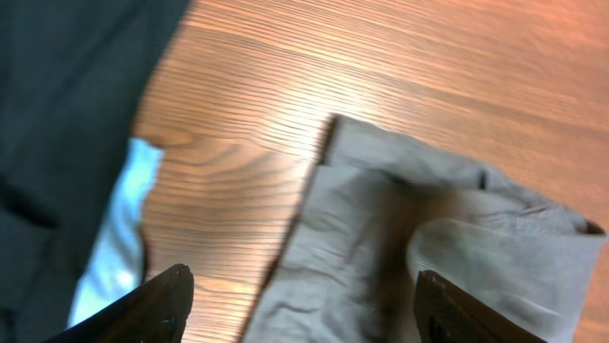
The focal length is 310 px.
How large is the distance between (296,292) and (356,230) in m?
0.082

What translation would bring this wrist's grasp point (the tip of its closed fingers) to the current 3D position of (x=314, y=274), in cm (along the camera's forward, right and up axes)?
(19.9, 0.9, -6.4)

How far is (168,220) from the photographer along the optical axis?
26.7 centimetres

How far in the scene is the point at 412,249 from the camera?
29.2cm

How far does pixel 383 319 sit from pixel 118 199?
27.0cm

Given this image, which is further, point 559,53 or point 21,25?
point 559,53

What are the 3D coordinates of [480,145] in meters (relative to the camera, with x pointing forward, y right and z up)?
(0.311, 0.177, 0.027)

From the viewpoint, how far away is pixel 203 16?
257 millimetres

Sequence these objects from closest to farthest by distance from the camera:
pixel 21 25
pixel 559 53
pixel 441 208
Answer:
pixel 21 25, pixel 441 208, pixel 559 53

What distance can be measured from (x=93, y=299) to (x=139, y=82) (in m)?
0.173

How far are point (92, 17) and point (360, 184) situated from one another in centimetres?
25.2

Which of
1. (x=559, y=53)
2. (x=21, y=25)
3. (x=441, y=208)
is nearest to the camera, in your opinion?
(x=21, y=25)

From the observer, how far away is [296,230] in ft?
0.943

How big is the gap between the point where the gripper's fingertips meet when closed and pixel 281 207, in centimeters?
18.9

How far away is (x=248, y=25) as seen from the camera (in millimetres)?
263

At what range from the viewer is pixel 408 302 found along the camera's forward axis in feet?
0.992

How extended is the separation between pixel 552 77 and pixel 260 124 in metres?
0.306

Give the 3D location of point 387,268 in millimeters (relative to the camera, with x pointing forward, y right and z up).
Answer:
(305, 81, -95)

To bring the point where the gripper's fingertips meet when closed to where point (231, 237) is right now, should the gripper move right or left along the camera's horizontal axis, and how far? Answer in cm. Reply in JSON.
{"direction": "left", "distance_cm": 6.5}

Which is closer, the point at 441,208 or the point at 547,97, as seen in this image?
the point at 441,208

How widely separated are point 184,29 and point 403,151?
0.729 feet

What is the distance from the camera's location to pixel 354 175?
0.957 feet

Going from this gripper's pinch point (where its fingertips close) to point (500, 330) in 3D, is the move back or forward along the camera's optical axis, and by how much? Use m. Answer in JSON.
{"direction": "back", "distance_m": 0.036}

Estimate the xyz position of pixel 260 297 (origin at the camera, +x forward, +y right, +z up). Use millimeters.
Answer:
(287, -42, -117)

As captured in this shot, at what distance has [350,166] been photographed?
0.951 ft

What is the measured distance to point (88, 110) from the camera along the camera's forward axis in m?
0.229

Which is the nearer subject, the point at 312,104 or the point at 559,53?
the point at 312,104
